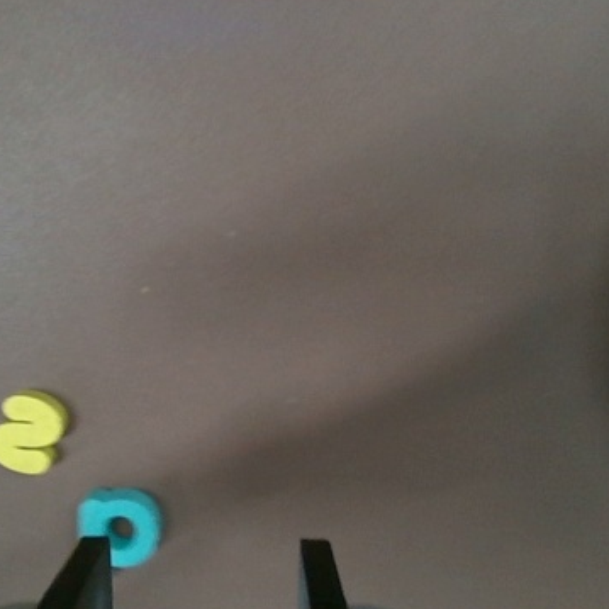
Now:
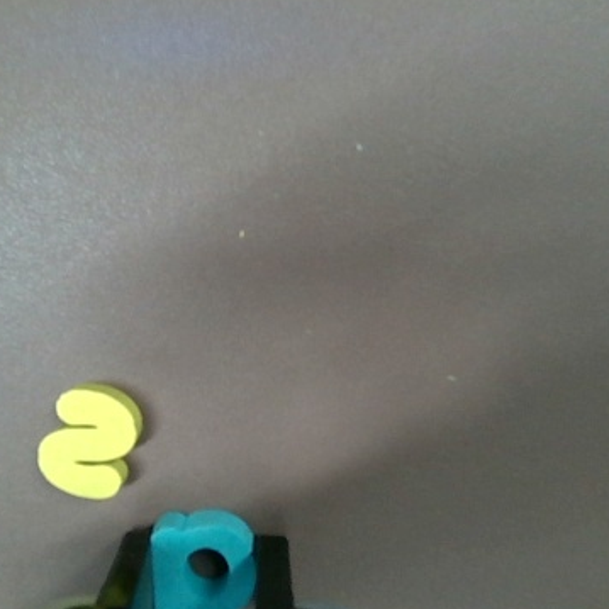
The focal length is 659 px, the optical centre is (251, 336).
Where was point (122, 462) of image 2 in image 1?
[52, 448]
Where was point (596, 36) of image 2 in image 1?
[407, 163]
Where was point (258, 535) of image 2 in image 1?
[150, 505]
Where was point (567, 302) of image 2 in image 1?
[380, 349]
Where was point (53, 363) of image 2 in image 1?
[2, 372]
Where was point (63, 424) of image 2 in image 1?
[6, 420]
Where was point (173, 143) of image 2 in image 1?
[99, 217]
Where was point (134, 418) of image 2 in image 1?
[62, 417]
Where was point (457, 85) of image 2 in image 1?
[307, 190]
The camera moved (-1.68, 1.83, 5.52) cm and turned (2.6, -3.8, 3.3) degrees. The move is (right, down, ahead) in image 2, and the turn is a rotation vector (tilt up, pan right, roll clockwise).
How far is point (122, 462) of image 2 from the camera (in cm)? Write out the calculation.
Same point in image 1: (52, 448)
Lens distortion: small
With the camera's turn undone = (52, 448) rotated by (-2.6, 3.8, -3.3) degrees = (105, 487)
Disparity in y = 487 - 462 = 25 px
Pixels from centre = 487 - 336 = 151 px
Depth = (focal length * move down - pixels from centre * move ahead) / disparity = (659 * 1.83 - 151 * 5.52) / 25 = (1205.97 - 833.52) / 25 = 372.45 / 25 = 14.9 cm
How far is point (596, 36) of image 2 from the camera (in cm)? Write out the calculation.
Same point in image 1: (407, 163)
Lens distortion: small
With the camera's turn undone = (407, 163) rotated by (-2.6, 3.8, -3.3) degrees = (442, 182)
Disparity in x = 442 - 596 = -154 px
Pixels from centre = 442 - 251 = 191 px
Depth = (focal length * move right - pixels from centre * move ahead) / disparity = (659 * (-1.68) - 191 * 5.52) / (-154) = (-1107.12 - 1054.32) / (-154) = -2161.44 / (-154) = 14.0 cm
